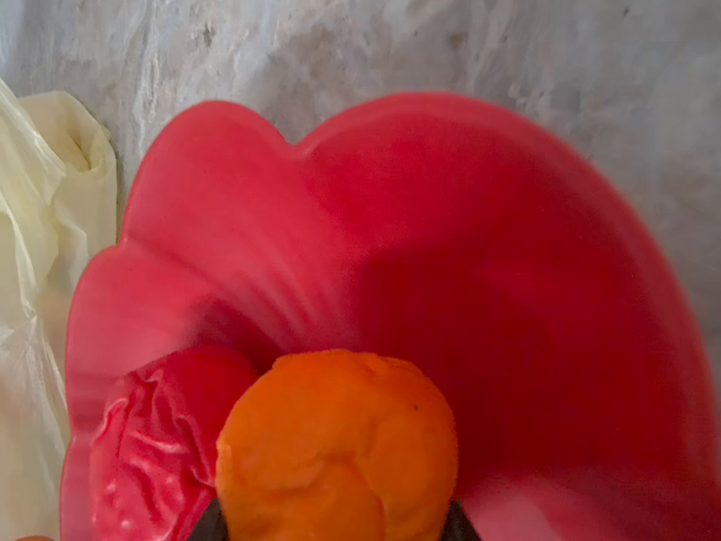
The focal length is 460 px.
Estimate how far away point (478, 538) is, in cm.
8.1
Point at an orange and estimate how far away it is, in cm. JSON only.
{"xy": [301, 527], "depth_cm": 7.5}
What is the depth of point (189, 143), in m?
0.13
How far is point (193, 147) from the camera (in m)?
0.13
